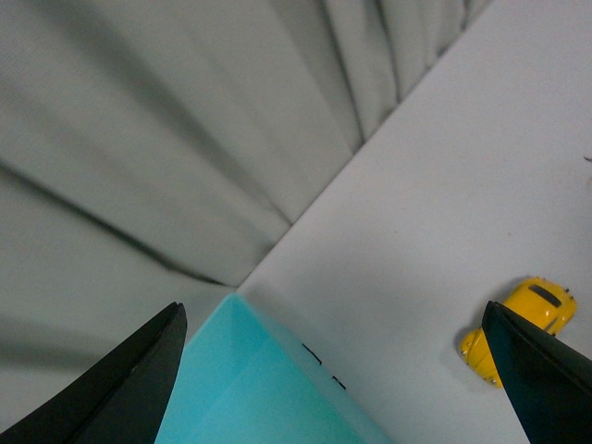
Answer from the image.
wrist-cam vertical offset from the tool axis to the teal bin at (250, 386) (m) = 0.30 down
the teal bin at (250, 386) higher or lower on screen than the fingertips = lower
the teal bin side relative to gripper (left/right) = left
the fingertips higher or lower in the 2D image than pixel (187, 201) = lower
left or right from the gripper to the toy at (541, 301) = right
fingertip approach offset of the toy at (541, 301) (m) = 0.15
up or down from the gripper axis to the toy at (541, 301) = down
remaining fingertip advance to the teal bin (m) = 0.20
